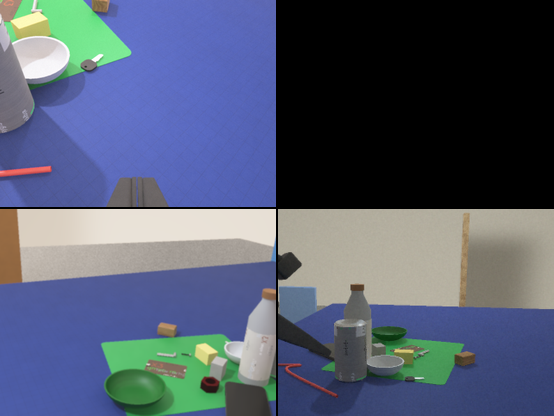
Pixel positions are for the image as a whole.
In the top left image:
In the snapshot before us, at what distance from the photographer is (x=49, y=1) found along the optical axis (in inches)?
17.19

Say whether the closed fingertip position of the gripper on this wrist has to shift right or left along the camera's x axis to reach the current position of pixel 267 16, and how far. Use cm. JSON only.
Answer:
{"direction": "right", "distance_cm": 28.5}

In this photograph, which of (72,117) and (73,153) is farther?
(72,117)

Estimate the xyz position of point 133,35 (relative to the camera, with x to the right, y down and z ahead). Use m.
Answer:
(-0.007, -0.120, 0.400)

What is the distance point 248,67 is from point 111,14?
0.865ft

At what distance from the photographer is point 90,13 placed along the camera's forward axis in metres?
0.427

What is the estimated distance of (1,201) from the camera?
21.1cm

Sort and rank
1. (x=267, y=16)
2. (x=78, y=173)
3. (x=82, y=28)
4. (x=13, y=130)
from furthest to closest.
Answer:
(x=267, y=16) > (x=82, y=28) > (x=13, y=130) > (x=78, y=173)

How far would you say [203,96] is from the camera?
324 mm

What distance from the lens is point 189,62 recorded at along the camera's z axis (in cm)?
36.9

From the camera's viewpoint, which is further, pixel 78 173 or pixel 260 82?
pixel 260 82

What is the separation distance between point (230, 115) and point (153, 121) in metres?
0.109

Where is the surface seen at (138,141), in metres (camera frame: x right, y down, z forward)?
(0.001, 0.044, 0.267)

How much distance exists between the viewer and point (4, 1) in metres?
0.420

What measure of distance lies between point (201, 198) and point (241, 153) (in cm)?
8.0

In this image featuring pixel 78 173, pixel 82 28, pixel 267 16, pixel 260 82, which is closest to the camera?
pixel 78 173

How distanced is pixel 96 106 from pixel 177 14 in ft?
0.928

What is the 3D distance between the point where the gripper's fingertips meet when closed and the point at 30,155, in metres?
0.166

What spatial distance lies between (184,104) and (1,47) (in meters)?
0.220

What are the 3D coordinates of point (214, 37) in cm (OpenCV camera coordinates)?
(14.1, -12.2, 42.3)

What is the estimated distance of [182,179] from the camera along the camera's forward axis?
0.798ft

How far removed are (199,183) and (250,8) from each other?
1.462ft

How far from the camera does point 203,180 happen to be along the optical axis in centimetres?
24.5

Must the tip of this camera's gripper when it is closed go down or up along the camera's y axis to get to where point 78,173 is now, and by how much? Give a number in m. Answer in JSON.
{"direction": "down", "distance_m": 0.031}

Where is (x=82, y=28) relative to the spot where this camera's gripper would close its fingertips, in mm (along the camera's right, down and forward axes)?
(-96, -172, 274)

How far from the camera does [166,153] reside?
0.856ft

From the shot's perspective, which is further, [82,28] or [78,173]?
[82,28]
